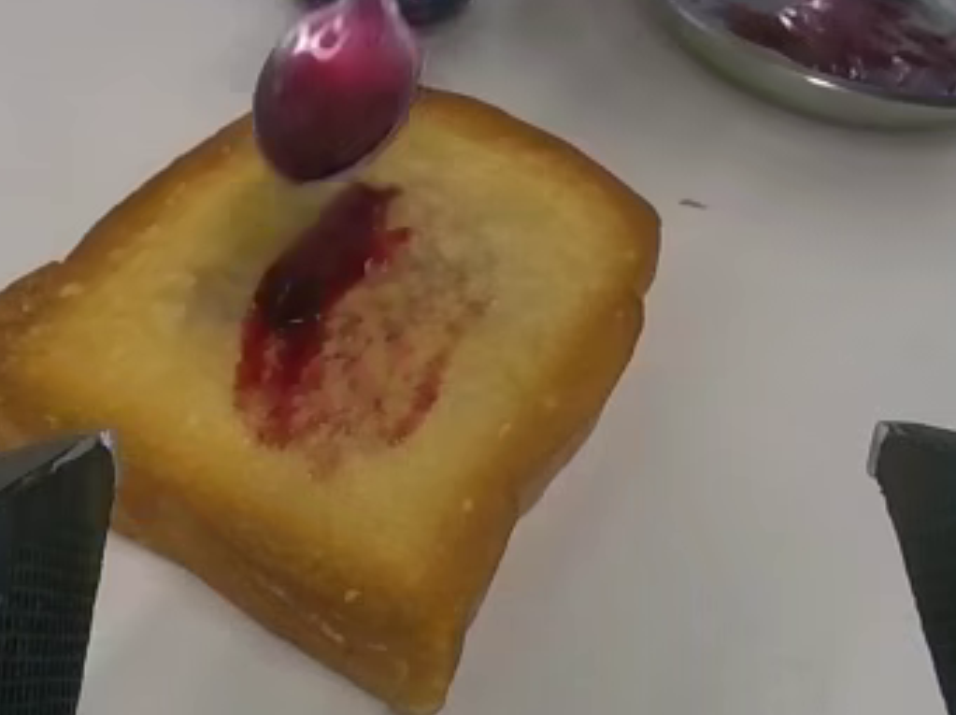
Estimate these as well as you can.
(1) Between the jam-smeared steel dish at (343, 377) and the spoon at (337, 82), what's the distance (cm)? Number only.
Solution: 5.4
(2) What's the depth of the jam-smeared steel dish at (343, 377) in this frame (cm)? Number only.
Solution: 20.8
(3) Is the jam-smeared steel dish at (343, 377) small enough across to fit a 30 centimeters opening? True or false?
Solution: True.
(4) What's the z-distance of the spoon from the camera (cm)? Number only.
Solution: 20.1
